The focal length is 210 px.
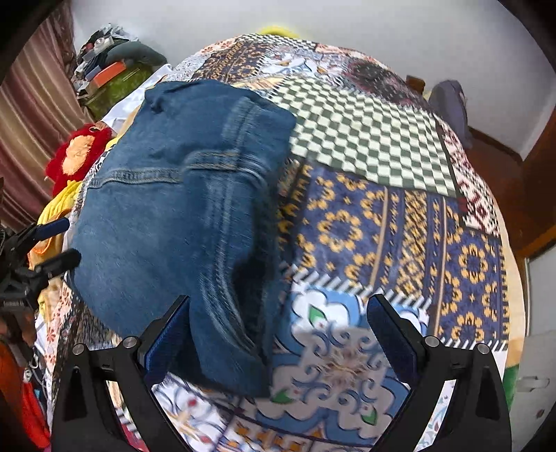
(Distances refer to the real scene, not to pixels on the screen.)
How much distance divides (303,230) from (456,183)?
8.22 inches

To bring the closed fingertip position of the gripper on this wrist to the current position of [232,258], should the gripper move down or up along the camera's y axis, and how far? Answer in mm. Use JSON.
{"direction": "up", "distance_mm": 23}

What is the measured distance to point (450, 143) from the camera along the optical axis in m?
0.234

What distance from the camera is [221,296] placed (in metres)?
0.115

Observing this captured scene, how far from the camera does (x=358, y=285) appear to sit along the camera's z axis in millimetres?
176

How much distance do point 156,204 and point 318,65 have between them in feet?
1.648

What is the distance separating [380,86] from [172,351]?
488 mm

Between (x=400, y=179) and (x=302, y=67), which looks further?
(x=302, y=67)

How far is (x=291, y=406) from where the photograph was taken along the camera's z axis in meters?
0.125

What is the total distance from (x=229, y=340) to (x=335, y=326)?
0.094 metres

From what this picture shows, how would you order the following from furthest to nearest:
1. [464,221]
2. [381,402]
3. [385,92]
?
[385,92] → [464,221] → [381,402]

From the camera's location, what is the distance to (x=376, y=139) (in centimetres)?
25.1

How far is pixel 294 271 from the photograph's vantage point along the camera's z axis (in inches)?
7.55

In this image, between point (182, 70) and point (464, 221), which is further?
point (182, 70)

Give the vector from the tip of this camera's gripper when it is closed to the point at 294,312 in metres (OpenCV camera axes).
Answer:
(0.011, 0.029, 0.044)

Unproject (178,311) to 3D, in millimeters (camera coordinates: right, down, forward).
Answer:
(-50, 37, 91)

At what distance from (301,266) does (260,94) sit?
25.5cm

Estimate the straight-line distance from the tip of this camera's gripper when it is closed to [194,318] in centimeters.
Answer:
5.5

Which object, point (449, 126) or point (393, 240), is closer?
point (393, 240)

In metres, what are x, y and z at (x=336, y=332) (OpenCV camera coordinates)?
(0.046, 0.081, 0.160)

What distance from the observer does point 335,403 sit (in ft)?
0.410

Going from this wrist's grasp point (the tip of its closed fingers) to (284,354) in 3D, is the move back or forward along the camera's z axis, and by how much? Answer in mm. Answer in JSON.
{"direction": "forward", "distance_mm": 23}

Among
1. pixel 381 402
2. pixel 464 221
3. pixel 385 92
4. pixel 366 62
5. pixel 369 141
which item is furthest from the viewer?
pixel 366 62

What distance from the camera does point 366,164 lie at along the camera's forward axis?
0.234 meters

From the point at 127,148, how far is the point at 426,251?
32.1 centimetres

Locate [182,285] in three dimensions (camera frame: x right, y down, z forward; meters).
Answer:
(-0.059, 0.030, 0.116)

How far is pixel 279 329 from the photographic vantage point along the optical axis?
0.543ft
